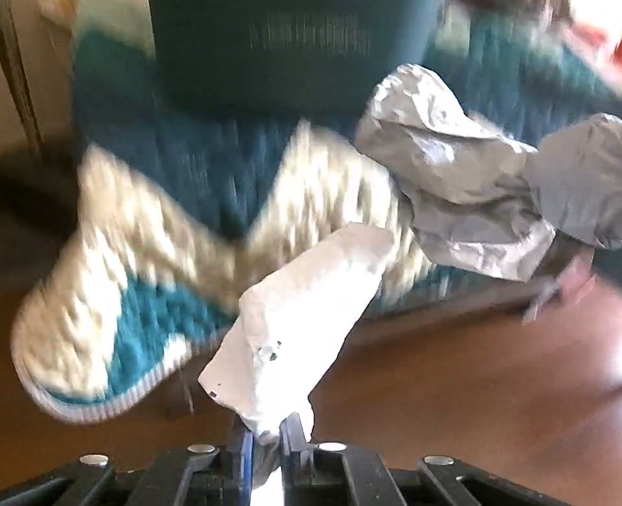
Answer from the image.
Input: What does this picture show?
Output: A black gripper is at a crumpled white piece of material, with a silvery crumpled wrapper, a quilted zigzag-patterned cloth, a dark green object and a shiny brown surface in view.
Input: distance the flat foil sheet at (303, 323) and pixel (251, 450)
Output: about 0.045 metres
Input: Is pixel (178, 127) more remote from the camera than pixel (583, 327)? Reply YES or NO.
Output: NO
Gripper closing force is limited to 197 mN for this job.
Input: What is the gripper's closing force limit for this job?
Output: The closing force limit is 197 mN.
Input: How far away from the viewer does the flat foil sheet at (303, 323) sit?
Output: about 0.148 metres
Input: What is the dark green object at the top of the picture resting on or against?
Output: It is against the quilted cloth.
